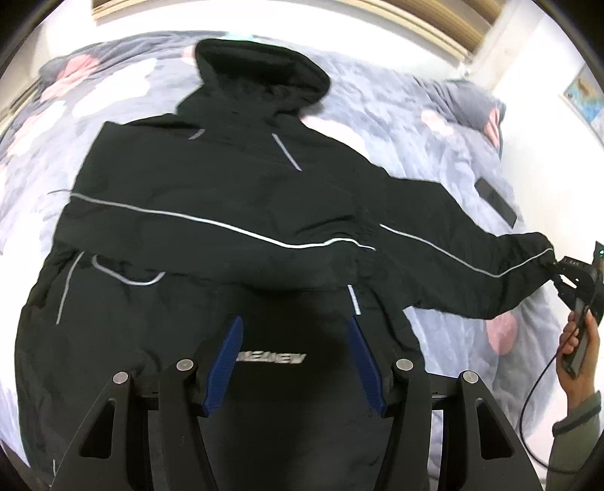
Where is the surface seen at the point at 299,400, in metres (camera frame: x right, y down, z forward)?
(0.001, 0.145, 0.202)

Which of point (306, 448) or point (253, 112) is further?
point (253, 112)

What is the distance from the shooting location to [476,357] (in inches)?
11.03

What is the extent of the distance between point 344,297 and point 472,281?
0.836 feet

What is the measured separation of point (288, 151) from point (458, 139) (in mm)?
557

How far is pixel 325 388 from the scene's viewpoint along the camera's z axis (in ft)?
0.697

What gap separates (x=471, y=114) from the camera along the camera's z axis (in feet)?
1.631

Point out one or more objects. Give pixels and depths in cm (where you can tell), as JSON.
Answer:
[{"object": "dark phone", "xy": [496, 202]}, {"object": "black hooded jacket", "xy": [227, 181], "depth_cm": 28.6}, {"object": "grey-blue blanket", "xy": [396, 113], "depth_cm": 48.6}]

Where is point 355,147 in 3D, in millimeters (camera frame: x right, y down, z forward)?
(106, -205, 393)

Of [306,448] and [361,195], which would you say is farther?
[361,195]

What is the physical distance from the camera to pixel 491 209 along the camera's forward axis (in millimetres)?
434

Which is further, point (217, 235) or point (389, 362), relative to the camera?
point (217, 235)

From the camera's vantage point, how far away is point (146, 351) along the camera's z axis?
186 millimetres

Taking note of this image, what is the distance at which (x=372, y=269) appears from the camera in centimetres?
27.8

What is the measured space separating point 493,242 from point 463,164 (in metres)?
0.239

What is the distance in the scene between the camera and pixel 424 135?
18.76 inches

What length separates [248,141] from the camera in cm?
31.8

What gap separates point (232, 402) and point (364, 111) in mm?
592
